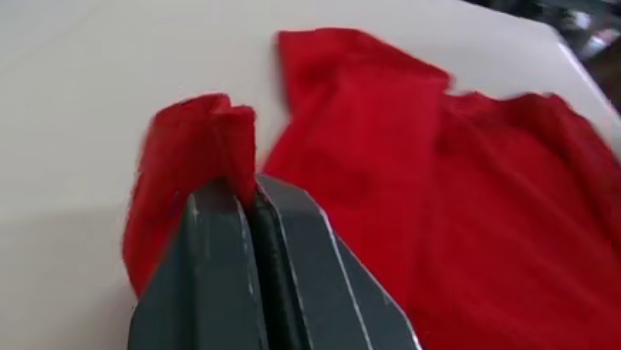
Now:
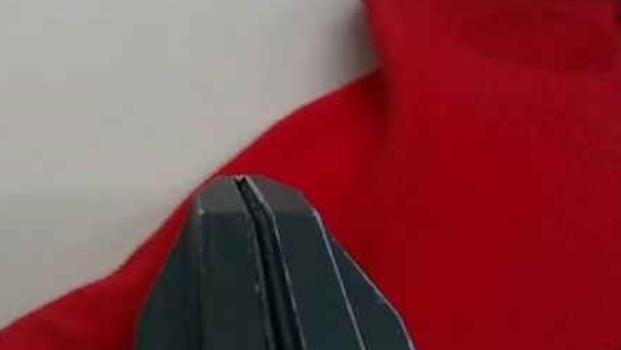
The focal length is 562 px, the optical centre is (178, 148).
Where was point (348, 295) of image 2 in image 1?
on the gripper
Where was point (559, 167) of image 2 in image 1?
out of view
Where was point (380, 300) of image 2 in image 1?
on the gripper
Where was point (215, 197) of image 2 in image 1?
on the gripper
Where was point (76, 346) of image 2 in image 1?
out of view
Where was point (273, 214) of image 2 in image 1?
on the gripper
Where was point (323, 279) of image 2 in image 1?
on the gripper
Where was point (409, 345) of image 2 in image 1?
on the gripper
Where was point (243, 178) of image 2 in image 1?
on the gripper
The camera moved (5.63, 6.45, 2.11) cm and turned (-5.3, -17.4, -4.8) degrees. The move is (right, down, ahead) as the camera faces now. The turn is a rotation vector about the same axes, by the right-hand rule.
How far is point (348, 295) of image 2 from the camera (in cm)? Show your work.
In image 1: it moves with the camera, so can't triangulate
Depth ≈ 6.5 cm
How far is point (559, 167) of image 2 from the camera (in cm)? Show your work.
In image 1: out of view, so can't triangulate
Depth ≈ 12.4 cm
